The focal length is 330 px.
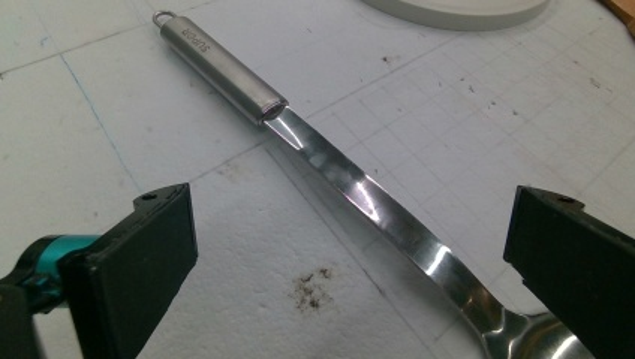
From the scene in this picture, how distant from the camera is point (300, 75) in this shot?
0.20 m

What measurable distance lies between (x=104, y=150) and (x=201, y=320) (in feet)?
0.34

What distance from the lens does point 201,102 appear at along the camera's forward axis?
0.619 ft

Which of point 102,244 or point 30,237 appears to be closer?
point 102,244

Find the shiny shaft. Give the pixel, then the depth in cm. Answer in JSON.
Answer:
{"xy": [360, 189], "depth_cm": 16.1}

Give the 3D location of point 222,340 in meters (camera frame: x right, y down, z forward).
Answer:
(-0.038, 0.065, 0.130)

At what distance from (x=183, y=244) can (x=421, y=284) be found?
0.11 m

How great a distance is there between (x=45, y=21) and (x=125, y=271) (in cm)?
24.1

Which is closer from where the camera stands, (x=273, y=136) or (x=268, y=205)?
(x=268, y=205)

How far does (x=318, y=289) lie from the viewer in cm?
14.3

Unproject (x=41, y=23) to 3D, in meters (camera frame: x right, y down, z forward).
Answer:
(-0.181, -0.102, 0.212)

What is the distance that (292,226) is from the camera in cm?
15.6

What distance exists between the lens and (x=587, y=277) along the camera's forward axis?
0.07 metres

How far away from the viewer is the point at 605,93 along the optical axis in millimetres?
218

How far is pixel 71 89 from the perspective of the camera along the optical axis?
187mm

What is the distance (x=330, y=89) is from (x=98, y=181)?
136 millimetres

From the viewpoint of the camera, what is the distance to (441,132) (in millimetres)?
191

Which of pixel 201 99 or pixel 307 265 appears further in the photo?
pixel 201 99
